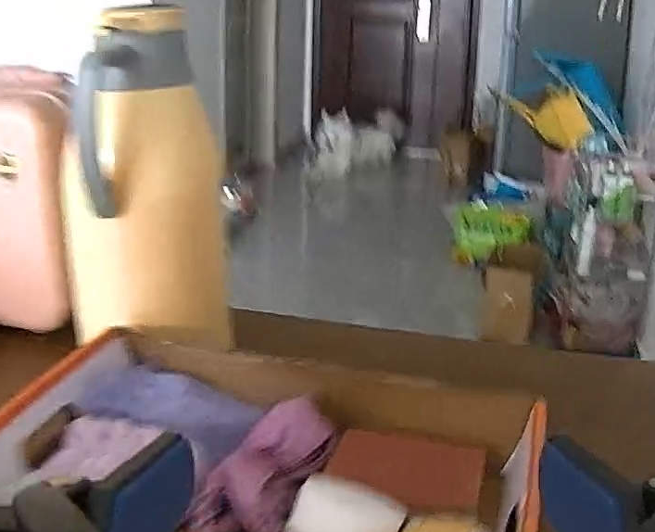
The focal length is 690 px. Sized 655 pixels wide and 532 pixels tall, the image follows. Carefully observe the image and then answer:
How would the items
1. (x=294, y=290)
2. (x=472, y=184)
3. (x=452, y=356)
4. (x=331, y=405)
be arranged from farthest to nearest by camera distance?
(x=472, y=184) > (x=294, y=290) > (x=452, y=356) > (x=331, y=405)

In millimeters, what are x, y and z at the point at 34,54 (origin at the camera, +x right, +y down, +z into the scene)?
(-1298, -933, 2755)

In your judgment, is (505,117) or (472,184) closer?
(505,117)

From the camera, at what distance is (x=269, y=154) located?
4.164 meters

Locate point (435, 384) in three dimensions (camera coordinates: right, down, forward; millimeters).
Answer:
(71, 78, 449)

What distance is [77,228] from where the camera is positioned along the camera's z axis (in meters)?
0.521

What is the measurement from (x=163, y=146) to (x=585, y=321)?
5.875ft

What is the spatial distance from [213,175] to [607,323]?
1.755m

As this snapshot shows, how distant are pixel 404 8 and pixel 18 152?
4.148 m

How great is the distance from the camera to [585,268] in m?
1.981

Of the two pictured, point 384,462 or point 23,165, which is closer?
point 384,462

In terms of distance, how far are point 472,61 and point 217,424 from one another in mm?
4229

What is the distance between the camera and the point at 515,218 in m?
2.615

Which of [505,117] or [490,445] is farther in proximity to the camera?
[505,117]

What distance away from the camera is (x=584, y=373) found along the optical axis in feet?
1.925

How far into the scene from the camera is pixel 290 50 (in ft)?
14.166

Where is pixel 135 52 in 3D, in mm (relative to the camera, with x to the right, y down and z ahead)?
(-142, -157, 478)

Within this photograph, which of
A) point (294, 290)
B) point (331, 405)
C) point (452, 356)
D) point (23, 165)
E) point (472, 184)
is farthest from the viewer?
point (472, 184)

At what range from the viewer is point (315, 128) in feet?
15.429

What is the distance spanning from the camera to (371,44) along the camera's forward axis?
4437 millimetres

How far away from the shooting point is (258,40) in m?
3.913

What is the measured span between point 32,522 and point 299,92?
4612 millimetres

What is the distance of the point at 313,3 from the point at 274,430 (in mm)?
4444
